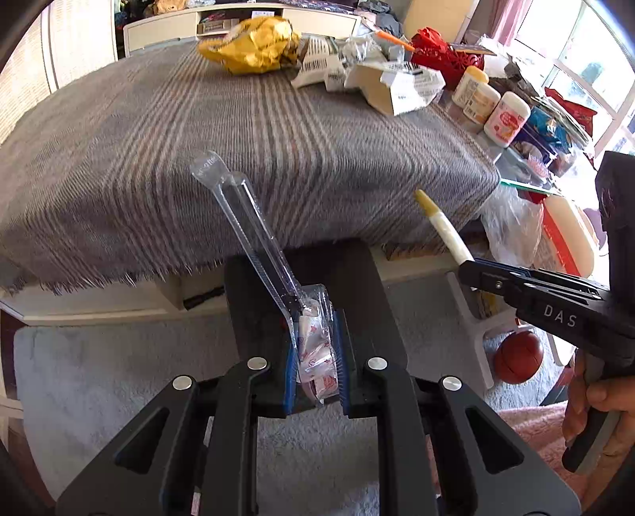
<question>Distance from the table at x=278, y=131 to point x=502, y=326? Tell me briefly.</question>
<answer>64.2 cm or so.</answer>
<question>What's the depth of the table at x=278, y=131 in this frame? Tell me briefly.</question>
<answer>Somewhere near 17.9 cm.</answer>
<question>Point x=134, y=293 vs point x=433, y=136: is the first one farther from the camera?</question>
<answer>Yes</answer>
<question>In terms of distance to the camera, which is greater: point x=143, y=108 or point x=502, y=326? Tell me briefly.</question>
<answer>Point x=502, y=326.</answer>
